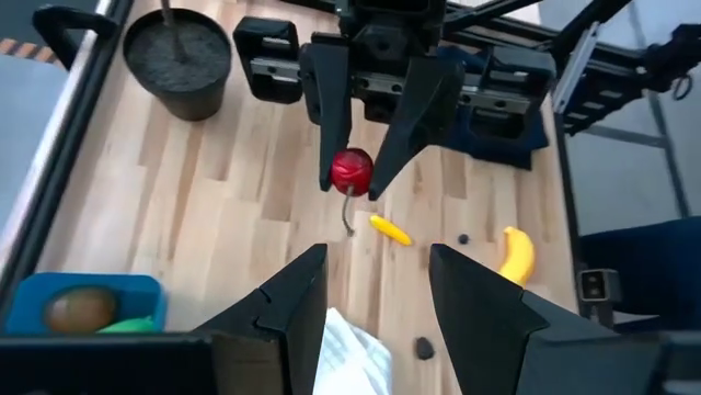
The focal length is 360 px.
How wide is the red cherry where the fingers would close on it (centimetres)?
1.8 centimetres
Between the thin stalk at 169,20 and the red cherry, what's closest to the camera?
The red cherry
